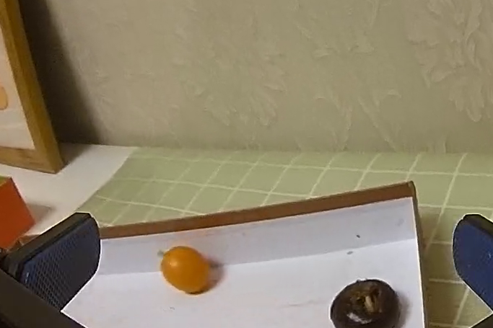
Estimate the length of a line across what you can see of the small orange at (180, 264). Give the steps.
Physical size ≈ 3.7 cm
Edge pixels: (164, 254), (209, 284)
Size in pixels = √((209 − 164)² + (284 − 254)²) = 54 px
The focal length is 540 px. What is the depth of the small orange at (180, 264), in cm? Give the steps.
Distance = focal length × physical size / size in pixels = 540 × 3.7 / 54 = 37.0 cm
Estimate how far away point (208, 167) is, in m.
0.512
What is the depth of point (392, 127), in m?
0.466
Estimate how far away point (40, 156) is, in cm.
64.3
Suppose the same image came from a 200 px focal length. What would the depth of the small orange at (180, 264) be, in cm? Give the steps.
Distance = focal length × physical size / size in pixels = 200 × 3.7 / 54 = 13.7 cm
